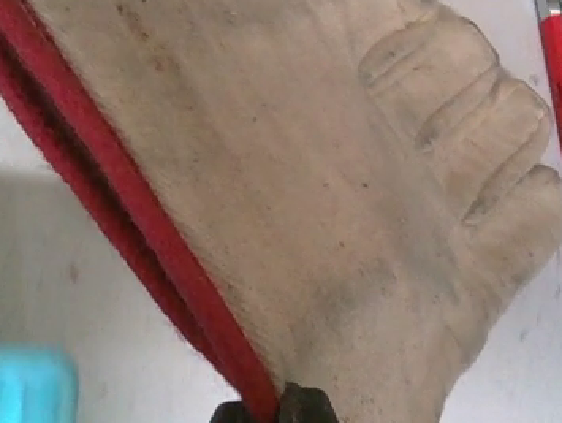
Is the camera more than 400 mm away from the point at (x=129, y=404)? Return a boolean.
false
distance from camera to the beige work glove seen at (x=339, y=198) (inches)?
9.0 in
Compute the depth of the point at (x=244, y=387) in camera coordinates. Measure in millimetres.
88 mm
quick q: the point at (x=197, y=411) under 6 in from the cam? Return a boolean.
false
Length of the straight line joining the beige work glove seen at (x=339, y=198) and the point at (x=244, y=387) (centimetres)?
14.6 cm
